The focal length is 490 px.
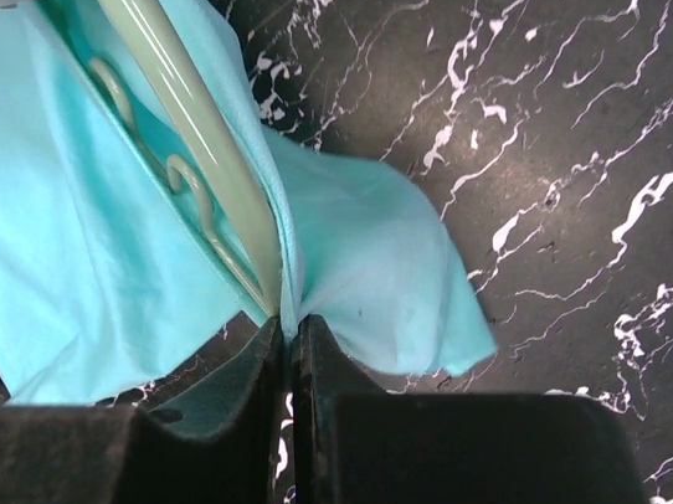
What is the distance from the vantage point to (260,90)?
330 mm

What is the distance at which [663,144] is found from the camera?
0.301m

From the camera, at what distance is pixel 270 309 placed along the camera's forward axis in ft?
0.449

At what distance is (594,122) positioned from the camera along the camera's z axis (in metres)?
0.304

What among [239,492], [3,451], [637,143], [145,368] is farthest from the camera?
[145,368]

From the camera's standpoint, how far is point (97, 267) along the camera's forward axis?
13.70 inches

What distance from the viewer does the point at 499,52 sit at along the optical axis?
305 millimetres

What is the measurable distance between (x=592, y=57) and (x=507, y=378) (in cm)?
21.2

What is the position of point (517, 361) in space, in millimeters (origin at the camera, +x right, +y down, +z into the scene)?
(126, 77, 341)

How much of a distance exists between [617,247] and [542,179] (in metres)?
0.066

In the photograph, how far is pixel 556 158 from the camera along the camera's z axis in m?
0.312

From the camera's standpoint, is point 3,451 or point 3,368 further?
point 3,368

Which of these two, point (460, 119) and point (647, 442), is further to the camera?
point (460, 119)

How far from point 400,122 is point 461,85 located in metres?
0.043

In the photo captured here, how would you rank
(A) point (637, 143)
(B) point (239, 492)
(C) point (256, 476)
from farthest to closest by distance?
(A) point (637, 143) → (C) point (256, 476) → (B) point (239, 492)

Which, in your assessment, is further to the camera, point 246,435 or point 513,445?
point 246,435

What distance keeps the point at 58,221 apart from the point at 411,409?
382 millimetres

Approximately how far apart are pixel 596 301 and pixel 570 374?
0.178 ft

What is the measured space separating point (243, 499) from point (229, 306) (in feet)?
0.940

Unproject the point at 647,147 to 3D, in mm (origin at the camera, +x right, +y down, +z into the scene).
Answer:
(189, -64, 303)

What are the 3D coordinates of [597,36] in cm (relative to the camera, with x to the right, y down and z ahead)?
(15.4, -12.7, 29.5)

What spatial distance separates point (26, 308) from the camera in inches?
14.54

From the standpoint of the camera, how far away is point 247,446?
0.078 meters
